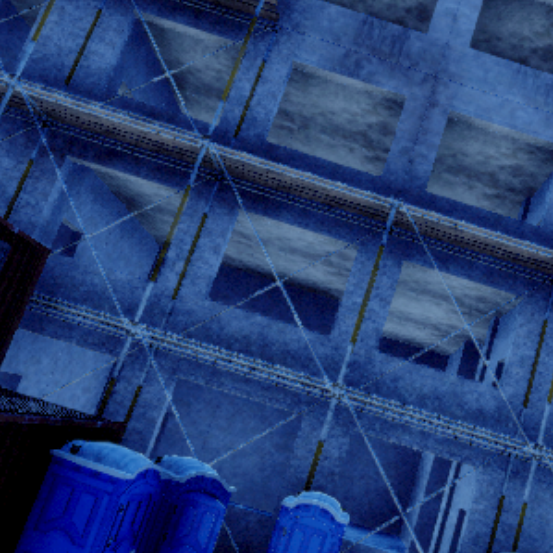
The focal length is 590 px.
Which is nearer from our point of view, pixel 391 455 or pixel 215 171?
pixel 215 171

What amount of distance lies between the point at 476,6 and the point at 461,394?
9828 mm

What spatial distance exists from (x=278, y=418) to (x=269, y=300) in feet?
13.9

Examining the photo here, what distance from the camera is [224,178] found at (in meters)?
14.1

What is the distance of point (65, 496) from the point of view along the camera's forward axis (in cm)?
802

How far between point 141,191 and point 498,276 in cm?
976

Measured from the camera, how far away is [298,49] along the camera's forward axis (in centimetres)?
1509

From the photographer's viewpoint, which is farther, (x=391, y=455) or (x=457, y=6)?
(x=391, y=455)

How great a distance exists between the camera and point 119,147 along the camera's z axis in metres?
14.5

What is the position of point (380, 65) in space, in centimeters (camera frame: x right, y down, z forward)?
(263, -510, 1478)

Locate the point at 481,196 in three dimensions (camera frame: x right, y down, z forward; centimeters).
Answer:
(674, -256, 1871)

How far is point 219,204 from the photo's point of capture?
14174mm

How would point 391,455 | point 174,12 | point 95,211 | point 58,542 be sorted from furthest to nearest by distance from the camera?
1. point 391,455
2. point 95,211
3. point 174,12
4. point 58,542

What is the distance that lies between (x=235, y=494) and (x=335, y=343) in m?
9.50

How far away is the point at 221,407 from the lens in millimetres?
20820

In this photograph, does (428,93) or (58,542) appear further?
(428,93)

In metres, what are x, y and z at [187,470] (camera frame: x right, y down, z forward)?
(-1.30, 3.00, 9.18)

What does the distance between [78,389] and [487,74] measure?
49.4ft

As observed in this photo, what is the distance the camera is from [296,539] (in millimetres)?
9371

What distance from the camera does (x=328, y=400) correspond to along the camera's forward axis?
1245cm

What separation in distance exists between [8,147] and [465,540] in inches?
527

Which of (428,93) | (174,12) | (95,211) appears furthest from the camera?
(95,211)

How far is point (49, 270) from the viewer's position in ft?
46.3
